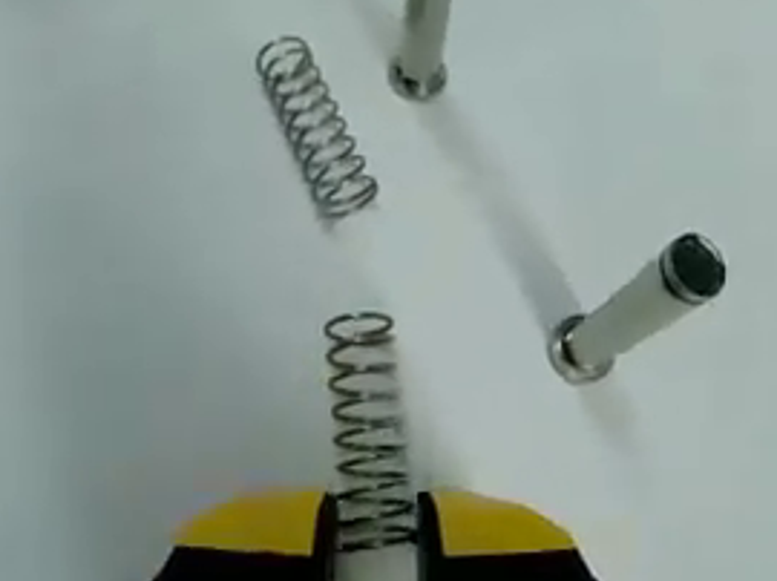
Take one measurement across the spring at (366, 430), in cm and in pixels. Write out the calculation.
True size ≈ 1.6 cm
Opposite edges: (336, 433), (408, 428)
Size in the image = sqrt((408 - 336)^2 + (433 - 428)^2) = 72 px
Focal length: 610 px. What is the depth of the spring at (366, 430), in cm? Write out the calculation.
Distance = focal length * true size / size in the image = 610 * 1.6 / 72 = 13.6 cm
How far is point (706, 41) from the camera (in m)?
0.183
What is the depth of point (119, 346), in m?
0.139
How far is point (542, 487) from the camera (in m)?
0.124
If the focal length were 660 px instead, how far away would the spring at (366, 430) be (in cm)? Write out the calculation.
Distance = focal length * true size / size in the image = 660 * 1.6 / 72 = 14.7 cm
